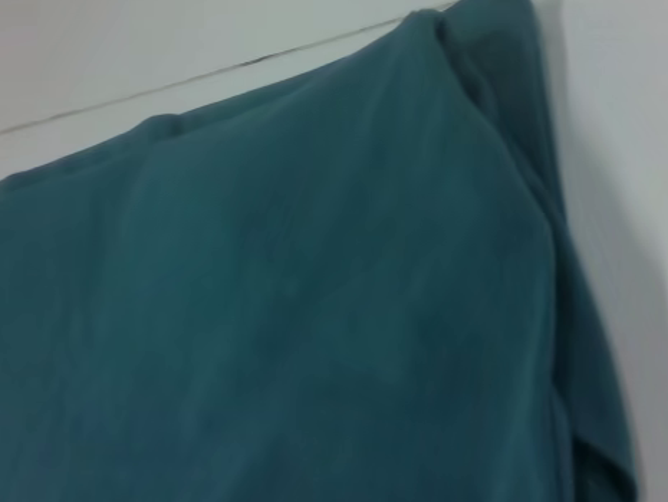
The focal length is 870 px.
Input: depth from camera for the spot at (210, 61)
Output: 39.7 cm
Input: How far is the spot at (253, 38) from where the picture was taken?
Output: 39.1 cm
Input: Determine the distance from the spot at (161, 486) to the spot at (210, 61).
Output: 20.4 cm
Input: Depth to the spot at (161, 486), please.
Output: 27.0 cm
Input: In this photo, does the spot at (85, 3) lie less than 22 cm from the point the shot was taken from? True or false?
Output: false
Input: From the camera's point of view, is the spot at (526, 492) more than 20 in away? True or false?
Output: false
